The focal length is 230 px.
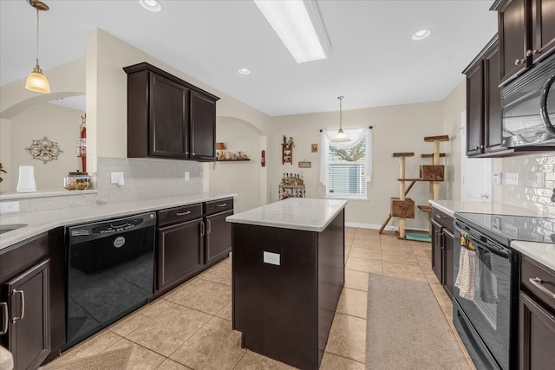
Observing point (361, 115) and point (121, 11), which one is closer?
point (121, 11)

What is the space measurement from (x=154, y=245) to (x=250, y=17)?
92.3 inches

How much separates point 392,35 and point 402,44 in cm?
28

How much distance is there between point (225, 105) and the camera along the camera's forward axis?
4246mm

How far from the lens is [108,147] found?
2.43 metres

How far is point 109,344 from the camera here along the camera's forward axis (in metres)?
1.72

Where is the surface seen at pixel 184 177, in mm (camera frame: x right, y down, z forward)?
(-1366, -114, 3404)

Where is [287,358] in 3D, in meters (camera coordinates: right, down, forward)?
(0.07, 1.15, 1.54)

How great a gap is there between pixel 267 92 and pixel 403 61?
218 cm

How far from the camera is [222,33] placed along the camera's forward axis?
8.04 feet

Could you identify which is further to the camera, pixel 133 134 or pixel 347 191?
pixel 347 191

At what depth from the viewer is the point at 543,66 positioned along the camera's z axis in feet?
4.13

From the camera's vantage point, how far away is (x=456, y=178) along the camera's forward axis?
3961 millimetres

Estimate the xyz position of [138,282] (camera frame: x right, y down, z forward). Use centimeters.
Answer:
(-124, 86, 206)

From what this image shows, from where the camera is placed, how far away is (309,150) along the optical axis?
5648 millimetres

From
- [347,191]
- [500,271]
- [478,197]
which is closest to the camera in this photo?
[500,271]

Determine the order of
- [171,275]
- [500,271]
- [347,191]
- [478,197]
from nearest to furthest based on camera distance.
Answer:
1. [500,271]
2. [171,275]
3. [478,197]
4. [347,191]

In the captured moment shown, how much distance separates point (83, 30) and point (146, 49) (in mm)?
569

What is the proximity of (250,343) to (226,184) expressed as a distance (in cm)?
491

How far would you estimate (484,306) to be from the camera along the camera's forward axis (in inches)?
54.9

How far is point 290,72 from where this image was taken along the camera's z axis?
3.39 metres

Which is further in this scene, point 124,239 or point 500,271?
point 124,239

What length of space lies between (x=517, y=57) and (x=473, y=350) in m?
1.93
